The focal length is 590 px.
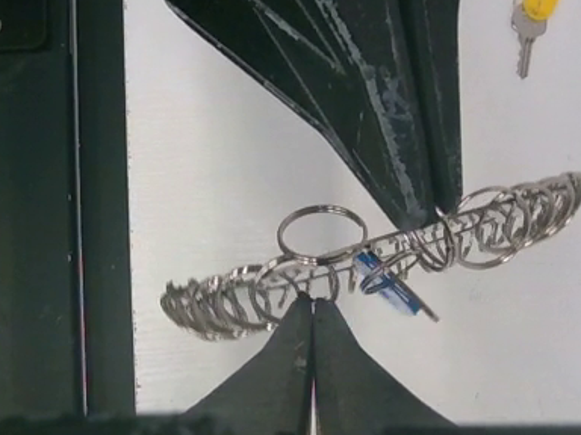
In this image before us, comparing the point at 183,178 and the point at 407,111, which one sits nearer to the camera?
the point at 407,111

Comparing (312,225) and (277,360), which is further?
(312,225)

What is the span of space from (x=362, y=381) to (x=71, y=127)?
1.184 feet

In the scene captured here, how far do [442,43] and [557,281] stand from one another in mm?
337

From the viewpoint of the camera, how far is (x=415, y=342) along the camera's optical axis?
0.388 metres

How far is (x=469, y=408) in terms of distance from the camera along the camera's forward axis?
0.383 m

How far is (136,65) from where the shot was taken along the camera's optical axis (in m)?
0.412

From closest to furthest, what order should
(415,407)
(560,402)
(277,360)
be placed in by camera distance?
1. (415,407)
2. (277,360)
3. (560,402)

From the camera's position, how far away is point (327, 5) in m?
0.093

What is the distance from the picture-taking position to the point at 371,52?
0.099 meters

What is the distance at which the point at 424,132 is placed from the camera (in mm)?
115

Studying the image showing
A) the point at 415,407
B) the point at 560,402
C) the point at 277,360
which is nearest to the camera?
the point at 415,407

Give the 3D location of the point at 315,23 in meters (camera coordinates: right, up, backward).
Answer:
(0.005, 0.036, -0.111)

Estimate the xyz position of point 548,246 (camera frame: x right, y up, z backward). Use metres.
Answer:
(0.178, -0.020, -0.397)

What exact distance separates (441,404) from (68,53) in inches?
13.51

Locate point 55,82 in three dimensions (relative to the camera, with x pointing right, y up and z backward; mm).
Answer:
(-157, 90, -405)

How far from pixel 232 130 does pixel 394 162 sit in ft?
0.992

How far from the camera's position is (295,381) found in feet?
0.301

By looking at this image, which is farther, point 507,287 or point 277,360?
point 507,287

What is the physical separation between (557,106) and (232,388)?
391 mm

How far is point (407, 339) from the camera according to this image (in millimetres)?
388

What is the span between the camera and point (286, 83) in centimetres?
13.3

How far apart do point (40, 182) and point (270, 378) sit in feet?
1.138
